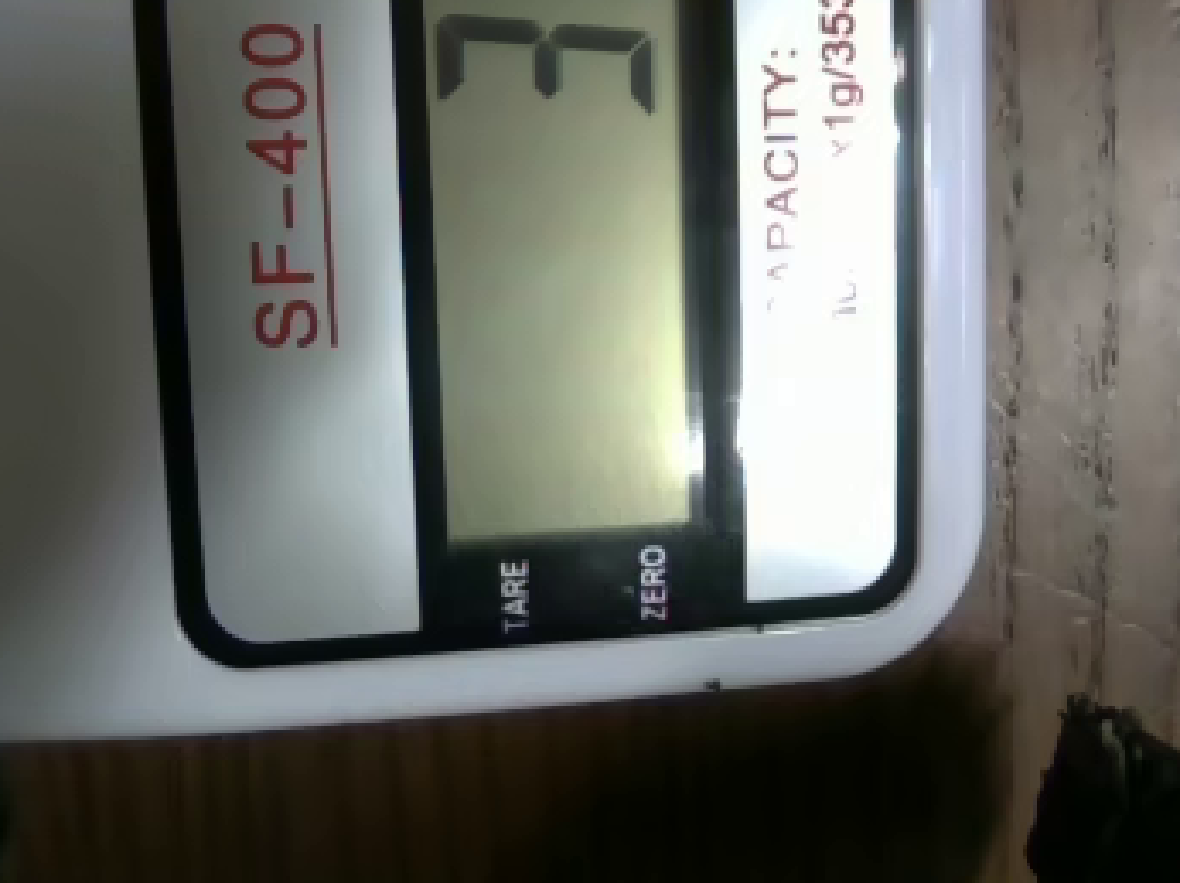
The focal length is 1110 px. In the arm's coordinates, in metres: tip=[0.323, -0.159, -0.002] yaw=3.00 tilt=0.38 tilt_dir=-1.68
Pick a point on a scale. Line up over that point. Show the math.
Scale: pixel (274, 325)
Spot straight below the gripper: (518, 741)
Gap right in the picture ≈ -0.019 m
Gap up in the picture ≈ 0.040 m
Picture right, in the arm's axes = (cos(yaw), sin(yaw)) = (cos(3.00), sin(3.00)) = (-0.990, 0.141)
Picture up, in the arm's axes = (-sin(yaw), cos(yaw)) = (-0.141, -0.990)
Move = gap right · picture right + gap up · picture up = -0.019 · (-0.990, 0.141) + 0.040 · (-0.141, -0.990) = (0.013, -0.042) m
Target = tip + move = (0.323, -0.159) + (0.013, -0.042) = (0.336, -0.201) m
Length of the move = √(0.013² + (-0.042)²) = 0.044 m
Lined up before the move (within 0.02 m)? 0.044 ≥ 0.02, so no
